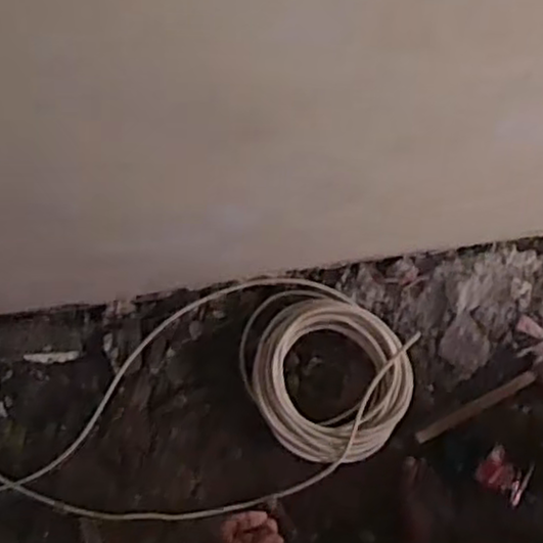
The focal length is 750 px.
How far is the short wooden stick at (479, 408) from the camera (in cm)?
145.8
